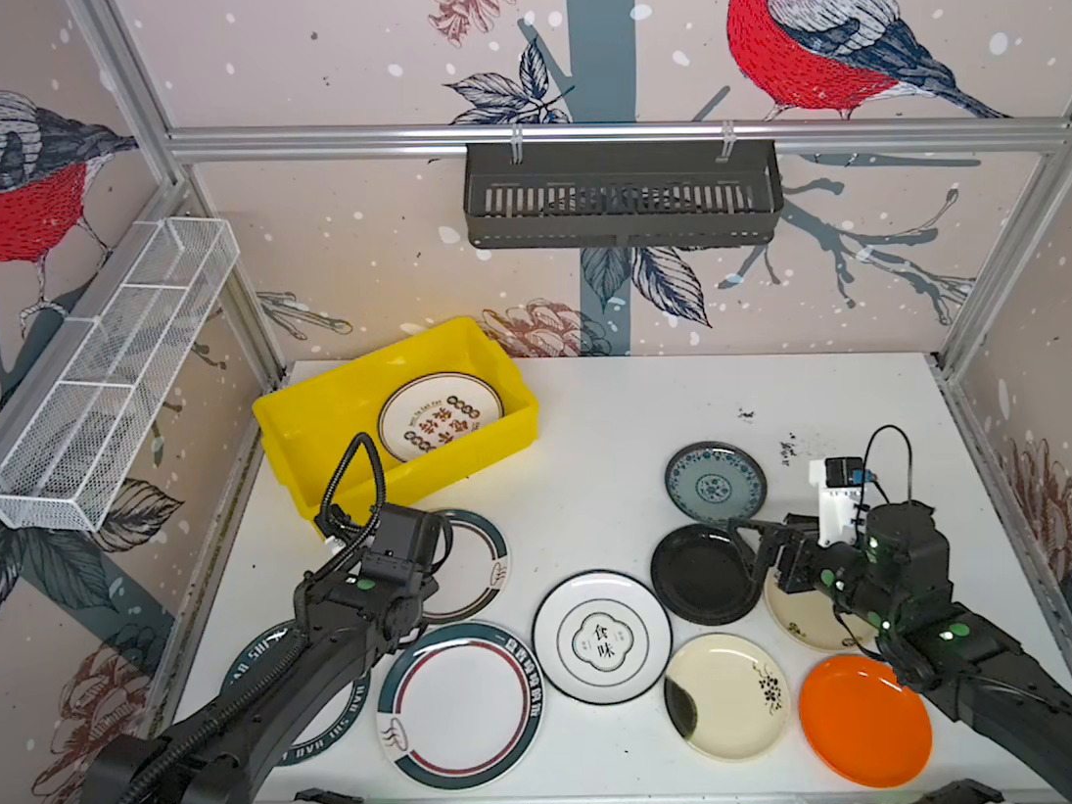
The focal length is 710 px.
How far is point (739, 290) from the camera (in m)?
1.20
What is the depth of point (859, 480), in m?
0.71
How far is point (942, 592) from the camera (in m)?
0.63
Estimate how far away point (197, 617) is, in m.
1.00
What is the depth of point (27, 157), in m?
0.76
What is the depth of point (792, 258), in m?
1.15
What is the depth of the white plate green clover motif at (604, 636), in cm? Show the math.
Actual span ≈ 17.6 cm
Edges: (604, 567), (604, 704)
Span in the image = 704 − 567 = 137 px
Distance from the camera = focal length × actual span / span in the image = 710 × 17.6 / 137 = 91.2 cm
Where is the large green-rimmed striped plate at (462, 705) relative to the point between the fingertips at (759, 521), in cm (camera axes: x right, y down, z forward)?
-34.9, 22.6, 3.2
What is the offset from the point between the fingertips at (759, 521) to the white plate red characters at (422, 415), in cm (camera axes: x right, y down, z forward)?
-46.3, -12.7, 33.7
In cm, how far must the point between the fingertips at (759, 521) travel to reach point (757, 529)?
8.4
